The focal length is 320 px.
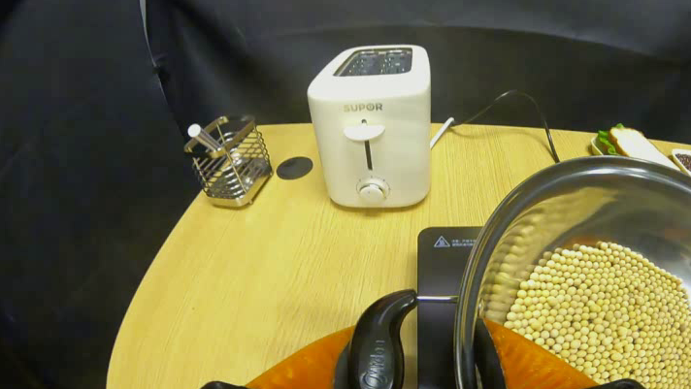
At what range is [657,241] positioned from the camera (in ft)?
0.489

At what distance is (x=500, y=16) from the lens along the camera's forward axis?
1.318 ft

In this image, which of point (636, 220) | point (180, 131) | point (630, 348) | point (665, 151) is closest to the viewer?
point (630, 348)

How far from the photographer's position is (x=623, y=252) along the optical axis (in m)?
0.160

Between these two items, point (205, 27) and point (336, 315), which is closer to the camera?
point (336, 315)

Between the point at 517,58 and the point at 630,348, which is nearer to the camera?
the point at 630,348

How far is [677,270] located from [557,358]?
0.196 metres

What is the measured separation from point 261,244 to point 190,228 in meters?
0.116

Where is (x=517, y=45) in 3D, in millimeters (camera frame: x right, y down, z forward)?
(286, -310, 428)

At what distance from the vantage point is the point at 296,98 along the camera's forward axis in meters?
0.573

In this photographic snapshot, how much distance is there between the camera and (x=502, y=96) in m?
0.496

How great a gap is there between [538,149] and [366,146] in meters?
0.305

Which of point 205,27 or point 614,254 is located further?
point 205,27

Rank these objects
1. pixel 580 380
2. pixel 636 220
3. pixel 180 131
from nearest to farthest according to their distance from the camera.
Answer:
pixel 580 380 → pixel 636 220 → pixel 180 131

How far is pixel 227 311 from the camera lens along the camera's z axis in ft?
0.864

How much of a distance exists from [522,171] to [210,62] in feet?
2.013

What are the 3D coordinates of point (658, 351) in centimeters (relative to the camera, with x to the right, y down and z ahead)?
(19.3, 12.4, 9.6)

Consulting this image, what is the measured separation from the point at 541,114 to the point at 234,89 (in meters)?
0.620

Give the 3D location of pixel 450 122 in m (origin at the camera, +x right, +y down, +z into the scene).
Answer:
(0.167, -0.135, 0.471)

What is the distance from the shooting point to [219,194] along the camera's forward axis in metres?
0.366

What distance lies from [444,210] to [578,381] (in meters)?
0.280

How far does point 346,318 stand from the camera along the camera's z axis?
0.803 feet

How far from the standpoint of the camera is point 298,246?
318mm
